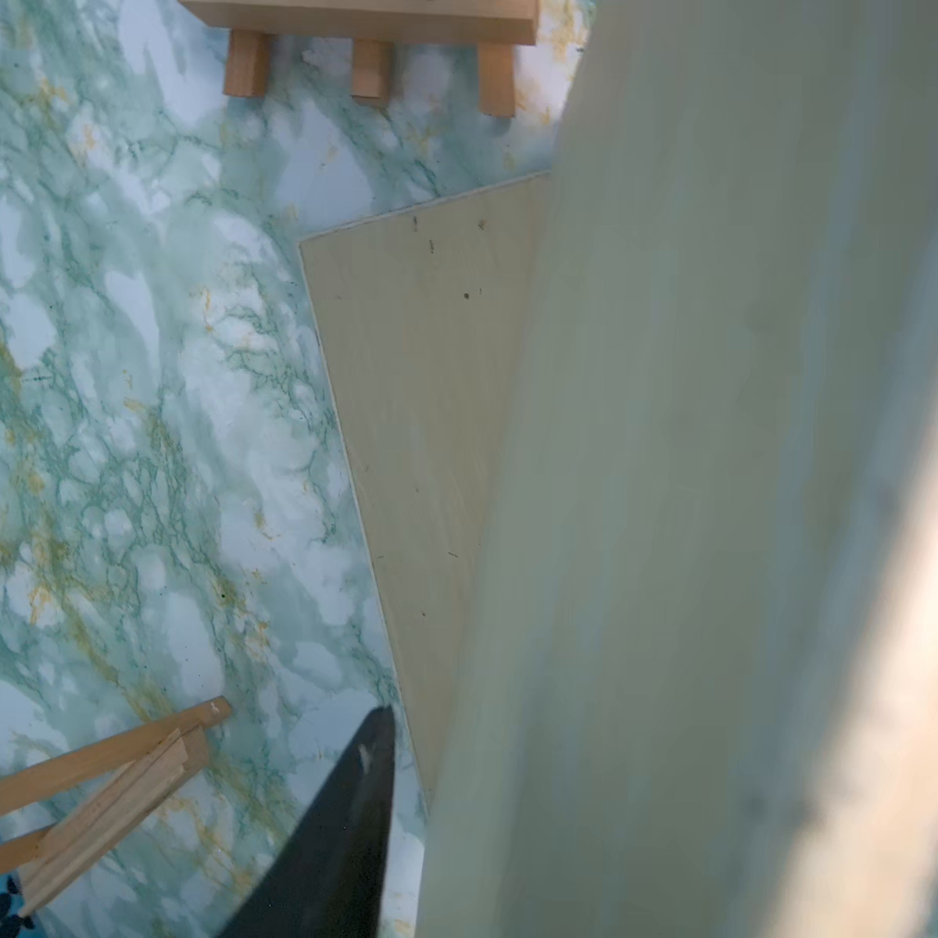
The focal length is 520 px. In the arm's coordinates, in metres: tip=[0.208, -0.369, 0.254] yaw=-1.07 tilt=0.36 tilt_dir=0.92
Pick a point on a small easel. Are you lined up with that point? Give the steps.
Small easel: pixel (162, 750)
Where the gripper would land: (534, 473)
Offset right in the picture ≈ -0.241 m
Offset up in the picture ≈ -0.174 m
Picture right, in the arm's axes = (cos(yaw), sin(yaw)) = (cos(-1.07), sin(-1.07)) = (0.480, -0.877)
Picture up, in the arm's axes = (-sin(yaw), cos(yaw)) = (0.877, 0.480)
Move = offset right * picture right + offset up * picture up = -0.241 * (0.480, -0.877) + (-0.174) * (0.877, 0.480) = (-0.268, 0.128) m
Goal = tip + move = (0.208, -0.369) + (-0.268, 0.128) = (-0.060, -0.241) m
Length of the move = sqrt((-0.268)^2 + 0.128^2) = 0.297 m
Lined up (within 0.02 m)? 0.297 >= 0.02, so no
